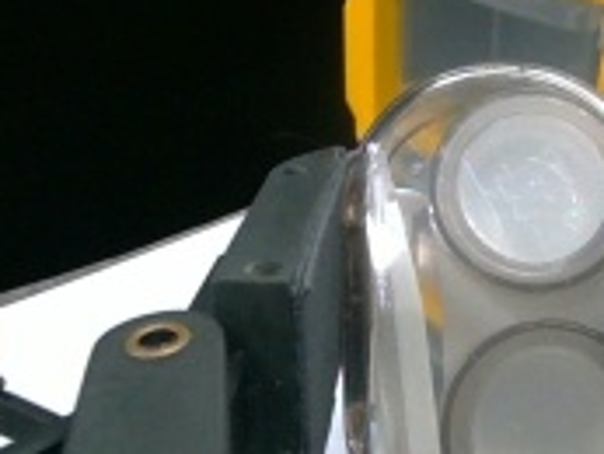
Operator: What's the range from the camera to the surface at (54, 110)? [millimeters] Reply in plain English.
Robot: The surface at (54, 110) sits 1292 millimeters from the camera.
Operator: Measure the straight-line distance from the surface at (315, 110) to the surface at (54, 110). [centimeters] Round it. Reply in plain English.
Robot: Going straight from the surface at (315, 110) to the surface at (54, 110) covers 50 centimeters.
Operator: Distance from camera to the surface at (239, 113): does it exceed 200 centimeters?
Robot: no
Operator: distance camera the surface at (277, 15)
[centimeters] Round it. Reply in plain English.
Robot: Measured from the camera, the surface at (277, 15) is 141 centimeters away.
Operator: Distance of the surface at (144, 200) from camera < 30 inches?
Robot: no
